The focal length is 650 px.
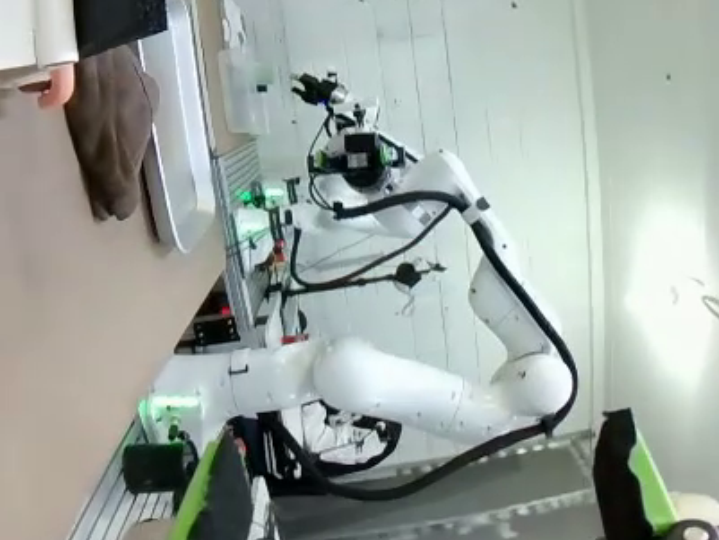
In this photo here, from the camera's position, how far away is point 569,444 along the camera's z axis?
166.40 inches

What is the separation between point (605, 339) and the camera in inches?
164.05

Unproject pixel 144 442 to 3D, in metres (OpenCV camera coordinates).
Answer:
(-0.352, 0.285, 1.008)

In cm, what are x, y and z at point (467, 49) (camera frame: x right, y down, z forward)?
(68.1, -139.0, 392.7)

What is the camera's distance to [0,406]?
38.5 centimetres

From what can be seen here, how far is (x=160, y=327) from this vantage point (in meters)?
0.766

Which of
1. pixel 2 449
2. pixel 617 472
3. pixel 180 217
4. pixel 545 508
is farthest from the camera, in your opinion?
pixel 545 508

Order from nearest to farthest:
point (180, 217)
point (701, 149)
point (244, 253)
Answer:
point (180, 217), point (244, 253), point (701, 149)

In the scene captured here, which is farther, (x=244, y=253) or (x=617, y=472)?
(x=244, y=253)

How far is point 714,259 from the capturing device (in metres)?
2.600

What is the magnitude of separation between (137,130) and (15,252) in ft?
0.864

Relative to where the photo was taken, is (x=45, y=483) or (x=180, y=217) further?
(x=180, y=217)

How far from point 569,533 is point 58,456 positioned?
3526 millimetres

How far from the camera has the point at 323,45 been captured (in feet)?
12.910

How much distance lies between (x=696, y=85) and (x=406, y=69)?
1919mm

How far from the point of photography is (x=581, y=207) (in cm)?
411.9

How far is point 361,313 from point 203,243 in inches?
116.45

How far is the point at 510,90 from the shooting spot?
156.42 inches

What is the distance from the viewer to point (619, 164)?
358.4 centimetres

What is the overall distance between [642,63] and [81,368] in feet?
10.736

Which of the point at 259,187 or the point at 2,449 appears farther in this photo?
the point at 259,187

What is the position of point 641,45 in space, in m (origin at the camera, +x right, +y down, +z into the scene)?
(1.467, -1.151, 3.037)

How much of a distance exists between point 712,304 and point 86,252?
9.138 feet
